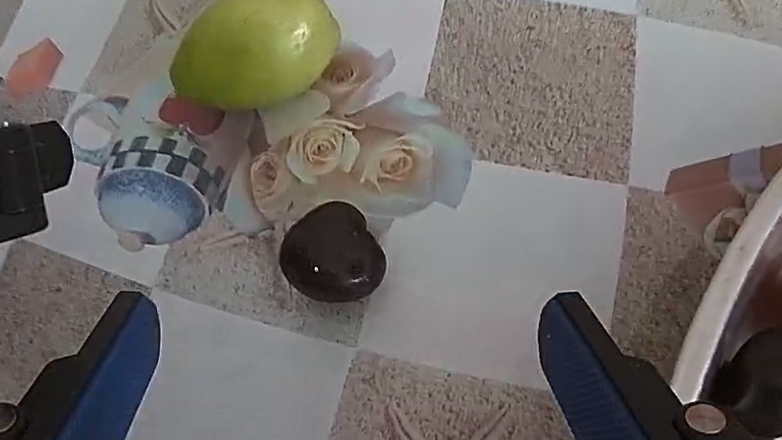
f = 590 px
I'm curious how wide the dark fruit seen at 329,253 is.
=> Around 26 mm
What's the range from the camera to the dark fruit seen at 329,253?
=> Around 148 mm
